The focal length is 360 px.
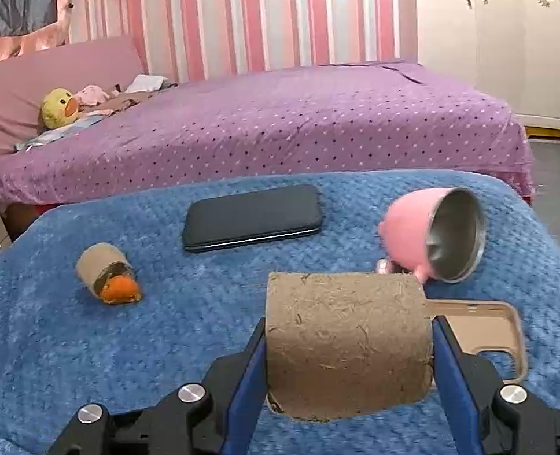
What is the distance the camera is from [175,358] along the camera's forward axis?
0.837 feet

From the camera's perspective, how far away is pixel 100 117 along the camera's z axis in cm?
178.9

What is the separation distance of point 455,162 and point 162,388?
965 millimetres

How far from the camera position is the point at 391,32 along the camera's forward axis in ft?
8.133

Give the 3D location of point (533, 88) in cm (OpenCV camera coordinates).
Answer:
(175.0, -103.8, 193.9)

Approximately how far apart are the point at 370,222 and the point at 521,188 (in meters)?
0.835

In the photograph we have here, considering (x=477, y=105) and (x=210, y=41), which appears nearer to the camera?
(x=477, y=105)

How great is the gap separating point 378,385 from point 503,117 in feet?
3.446

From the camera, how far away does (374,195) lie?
0.402 m

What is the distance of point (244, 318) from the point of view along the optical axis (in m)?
0.283

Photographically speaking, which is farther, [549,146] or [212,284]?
[549,146]

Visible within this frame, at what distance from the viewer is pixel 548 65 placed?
1.828 meters

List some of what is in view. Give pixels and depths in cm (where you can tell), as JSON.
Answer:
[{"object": "tipped pink steel-lined mug", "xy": [431, 234]}, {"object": "black smartphone", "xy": [253, 217], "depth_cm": 39.2}, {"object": "blue knitted blanket", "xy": [32, 362]}, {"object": "purple dotted bed", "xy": [264, 124], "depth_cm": 101.4}, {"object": "empty tan phone case", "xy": [489, 332], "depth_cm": 21.5}]

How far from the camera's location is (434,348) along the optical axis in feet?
0.334

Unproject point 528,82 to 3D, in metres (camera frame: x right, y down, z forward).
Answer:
(1.697, -1.066, 1.932)

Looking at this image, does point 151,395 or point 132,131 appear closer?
point 151,395

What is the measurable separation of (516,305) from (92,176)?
4.052 feet

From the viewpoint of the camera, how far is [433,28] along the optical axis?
6.213ft
